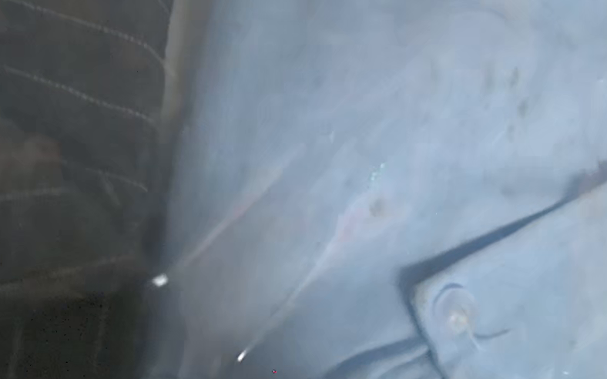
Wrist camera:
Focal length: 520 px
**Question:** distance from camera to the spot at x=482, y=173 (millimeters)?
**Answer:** 117 millimeters

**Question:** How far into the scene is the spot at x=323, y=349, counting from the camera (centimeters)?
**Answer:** 9.9 centimeters

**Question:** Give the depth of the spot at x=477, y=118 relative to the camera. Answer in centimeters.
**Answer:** 11.7 centimeters

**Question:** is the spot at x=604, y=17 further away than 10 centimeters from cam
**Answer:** Yes

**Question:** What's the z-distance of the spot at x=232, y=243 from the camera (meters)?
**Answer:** 0.094 meters

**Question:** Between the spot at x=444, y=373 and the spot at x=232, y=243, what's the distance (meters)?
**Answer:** 0.051 meters

